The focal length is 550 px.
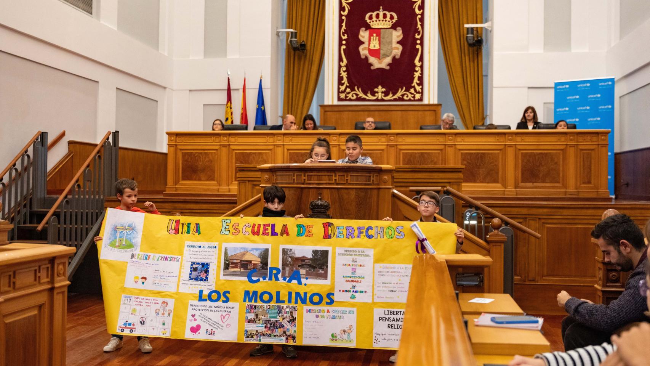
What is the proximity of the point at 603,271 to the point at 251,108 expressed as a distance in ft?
30.3

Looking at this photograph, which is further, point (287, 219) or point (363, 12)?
point (363, 12)

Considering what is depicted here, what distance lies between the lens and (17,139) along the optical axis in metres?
8.09

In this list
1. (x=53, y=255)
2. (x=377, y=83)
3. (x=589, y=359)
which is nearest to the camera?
(x=589, y=359)

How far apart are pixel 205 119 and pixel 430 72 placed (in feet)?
16.9

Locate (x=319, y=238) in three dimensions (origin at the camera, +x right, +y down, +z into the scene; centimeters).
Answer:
(-4, 40, 401)

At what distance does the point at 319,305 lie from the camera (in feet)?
13.0

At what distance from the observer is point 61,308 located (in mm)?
3156

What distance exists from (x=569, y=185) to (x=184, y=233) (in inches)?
229

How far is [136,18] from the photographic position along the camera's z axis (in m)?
11.1

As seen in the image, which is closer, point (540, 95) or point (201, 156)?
point (201, 156)

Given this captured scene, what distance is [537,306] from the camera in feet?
22.1

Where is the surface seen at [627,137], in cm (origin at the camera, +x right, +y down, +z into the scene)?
(568, -85, 1032)

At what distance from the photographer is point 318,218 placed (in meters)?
4.08

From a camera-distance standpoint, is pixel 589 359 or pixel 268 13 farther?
pixel 268 13

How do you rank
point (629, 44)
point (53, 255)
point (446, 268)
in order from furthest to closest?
point (629, 44), point (53, 255), point (446, 268)

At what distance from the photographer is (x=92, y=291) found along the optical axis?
290 inches

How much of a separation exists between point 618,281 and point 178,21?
10858mm

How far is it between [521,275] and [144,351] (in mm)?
4581

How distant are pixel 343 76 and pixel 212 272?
336 inches

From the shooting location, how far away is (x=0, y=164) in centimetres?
776

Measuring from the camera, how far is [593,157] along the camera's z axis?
7809 millimetres

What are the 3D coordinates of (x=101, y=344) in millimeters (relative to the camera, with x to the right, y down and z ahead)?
(-1921, 1387, 4727)
